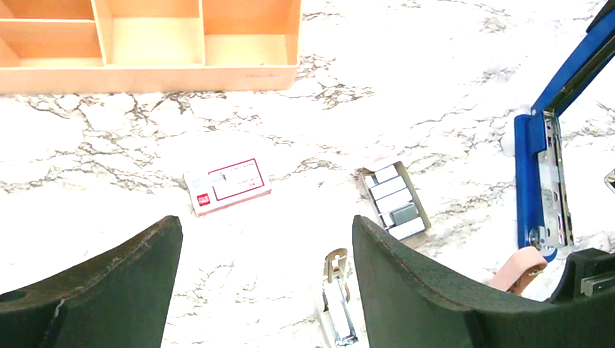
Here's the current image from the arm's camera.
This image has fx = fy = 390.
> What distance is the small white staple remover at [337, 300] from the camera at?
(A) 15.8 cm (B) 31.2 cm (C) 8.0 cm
B
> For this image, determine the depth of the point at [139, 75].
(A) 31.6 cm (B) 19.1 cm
A
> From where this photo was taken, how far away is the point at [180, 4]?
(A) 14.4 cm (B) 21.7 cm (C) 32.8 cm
C
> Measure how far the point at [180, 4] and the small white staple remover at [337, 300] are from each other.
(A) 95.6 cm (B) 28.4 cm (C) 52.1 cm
B
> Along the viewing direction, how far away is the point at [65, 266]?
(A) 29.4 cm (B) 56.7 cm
A
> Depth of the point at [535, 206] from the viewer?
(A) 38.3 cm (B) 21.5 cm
A
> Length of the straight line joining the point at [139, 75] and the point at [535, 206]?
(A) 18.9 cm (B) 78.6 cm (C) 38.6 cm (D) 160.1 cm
C
